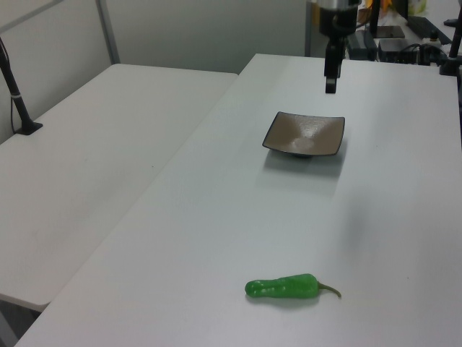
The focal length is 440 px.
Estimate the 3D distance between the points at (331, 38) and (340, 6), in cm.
6.6
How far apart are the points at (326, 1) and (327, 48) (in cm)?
8.8
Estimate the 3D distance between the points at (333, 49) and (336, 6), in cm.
7.9
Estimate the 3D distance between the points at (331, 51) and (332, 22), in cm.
5.9
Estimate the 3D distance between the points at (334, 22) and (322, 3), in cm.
4.4
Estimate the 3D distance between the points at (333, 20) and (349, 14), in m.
0.032
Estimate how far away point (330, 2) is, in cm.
85.1
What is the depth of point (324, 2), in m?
0.860
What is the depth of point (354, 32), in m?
0.895
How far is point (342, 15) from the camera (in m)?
0.863
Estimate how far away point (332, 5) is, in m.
0.852
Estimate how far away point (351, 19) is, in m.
0.875
